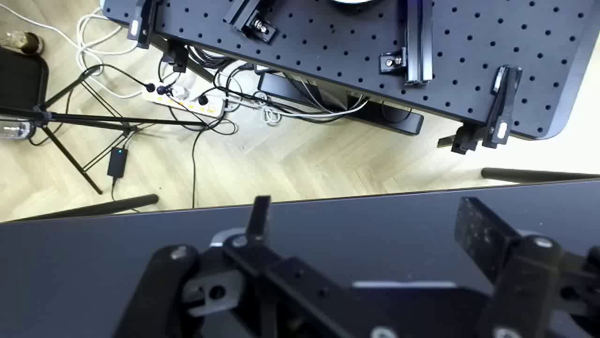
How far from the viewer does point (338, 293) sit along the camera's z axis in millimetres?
84

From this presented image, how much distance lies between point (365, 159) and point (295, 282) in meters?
1.224

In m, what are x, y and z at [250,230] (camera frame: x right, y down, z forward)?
(-0.019, 0.022, 0.126)

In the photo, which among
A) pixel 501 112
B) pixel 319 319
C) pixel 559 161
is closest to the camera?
pixel 319 319

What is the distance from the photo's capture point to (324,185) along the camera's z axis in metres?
1.310

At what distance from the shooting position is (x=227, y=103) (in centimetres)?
132.6

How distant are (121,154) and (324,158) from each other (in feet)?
2.720

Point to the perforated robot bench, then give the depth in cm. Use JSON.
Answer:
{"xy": [356, 51], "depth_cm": 47.6}

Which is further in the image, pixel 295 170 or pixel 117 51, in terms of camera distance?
pixel 117 51

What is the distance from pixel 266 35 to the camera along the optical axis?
0.492m

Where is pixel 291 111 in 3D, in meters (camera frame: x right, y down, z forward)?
(-0.038, -0.209, 1.226)

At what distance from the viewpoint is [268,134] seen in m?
1.344

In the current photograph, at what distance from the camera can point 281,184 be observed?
133.5cm

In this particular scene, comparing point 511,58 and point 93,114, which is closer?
point 511,58

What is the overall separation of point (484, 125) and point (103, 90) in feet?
4.826

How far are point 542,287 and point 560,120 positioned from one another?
0.469 meters

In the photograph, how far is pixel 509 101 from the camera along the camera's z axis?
436mm

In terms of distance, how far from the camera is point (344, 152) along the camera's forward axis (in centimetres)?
129.9
